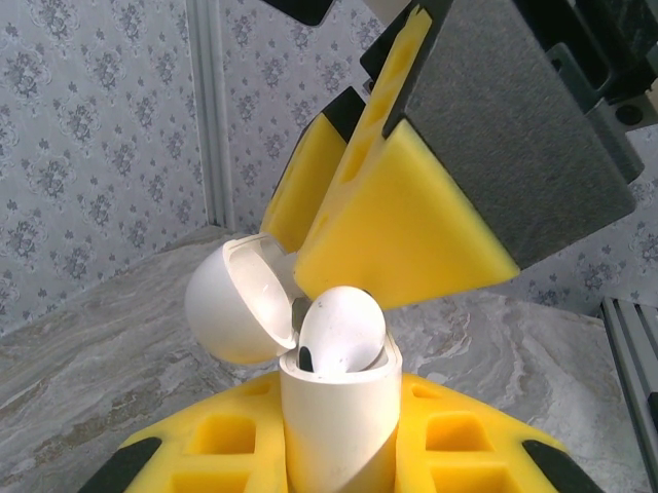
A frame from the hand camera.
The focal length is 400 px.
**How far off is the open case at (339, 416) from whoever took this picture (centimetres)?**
About 6.3 cm

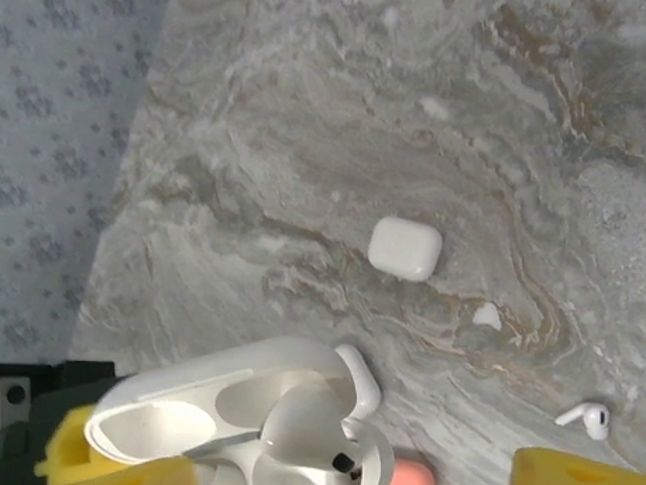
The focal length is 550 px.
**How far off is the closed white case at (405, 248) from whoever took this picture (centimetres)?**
About 42.2 cm

